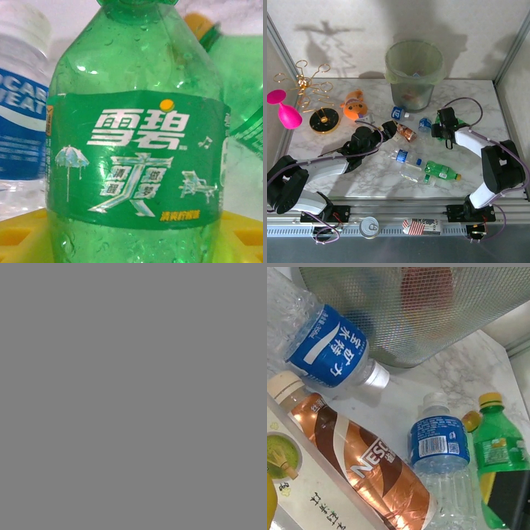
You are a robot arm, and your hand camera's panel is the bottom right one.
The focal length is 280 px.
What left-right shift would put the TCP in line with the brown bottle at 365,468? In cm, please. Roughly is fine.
4 to the left
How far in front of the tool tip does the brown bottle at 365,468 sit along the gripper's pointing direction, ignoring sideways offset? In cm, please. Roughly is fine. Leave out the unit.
9
